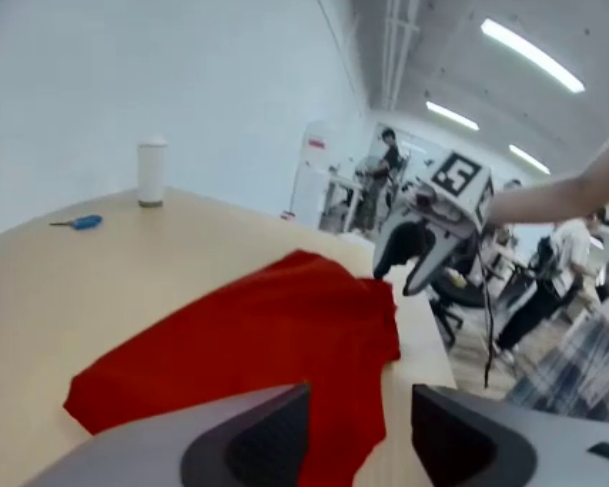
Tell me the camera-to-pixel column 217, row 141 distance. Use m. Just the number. 1.10
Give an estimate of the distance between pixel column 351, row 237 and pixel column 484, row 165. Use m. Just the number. 2.23
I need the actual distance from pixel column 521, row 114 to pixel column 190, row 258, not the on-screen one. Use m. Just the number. 6.39
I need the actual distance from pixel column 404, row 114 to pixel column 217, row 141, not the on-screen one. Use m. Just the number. 4.97
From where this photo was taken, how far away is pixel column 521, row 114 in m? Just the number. 3.09
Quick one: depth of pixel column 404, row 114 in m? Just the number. 4.44
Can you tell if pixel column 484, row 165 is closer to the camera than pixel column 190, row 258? yes
